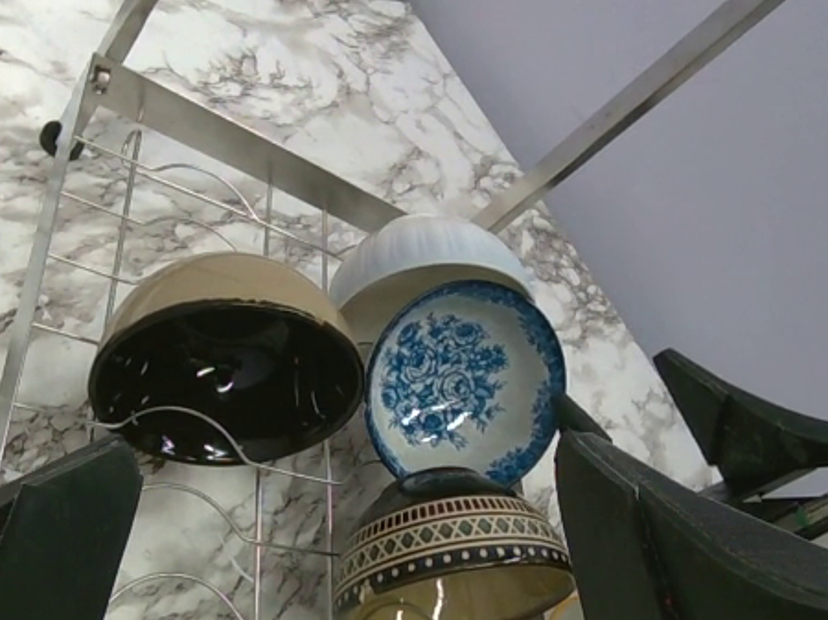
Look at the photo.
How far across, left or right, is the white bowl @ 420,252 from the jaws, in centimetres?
right by 2.9 cm

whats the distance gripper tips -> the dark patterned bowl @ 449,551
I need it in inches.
6.1 in

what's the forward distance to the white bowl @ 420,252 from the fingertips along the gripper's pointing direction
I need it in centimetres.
18.7 cm

